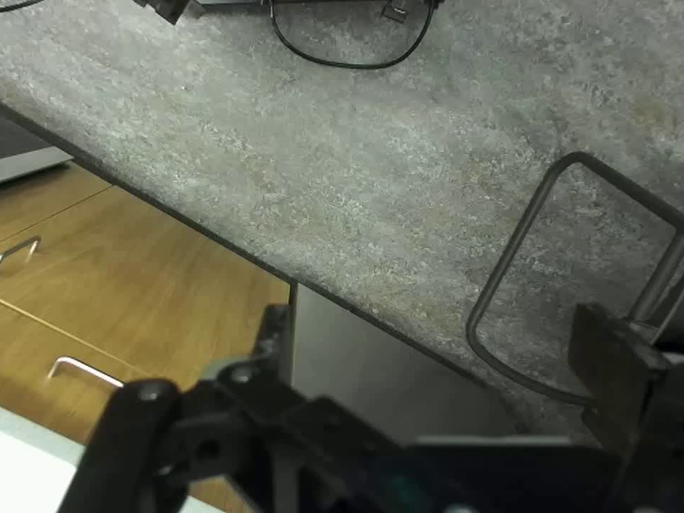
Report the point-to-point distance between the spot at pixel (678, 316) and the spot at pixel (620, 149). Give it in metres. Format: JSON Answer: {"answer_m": 0.53}
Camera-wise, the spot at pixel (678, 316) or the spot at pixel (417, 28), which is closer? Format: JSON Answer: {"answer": "spot at pixel (678, 316)"}
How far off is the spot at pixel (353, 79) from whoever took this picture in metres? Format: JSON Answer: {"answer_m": 1.17}
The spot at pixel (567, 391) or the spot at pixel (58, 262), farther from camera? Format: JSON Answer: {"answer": "spot at pixel (567, 391)"}
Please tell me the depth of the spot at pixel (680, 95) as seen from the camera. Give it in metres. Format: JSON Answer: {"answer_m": 1.22}
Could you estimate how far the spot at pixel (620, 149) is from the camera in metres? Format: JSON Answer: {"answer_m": 1.25}
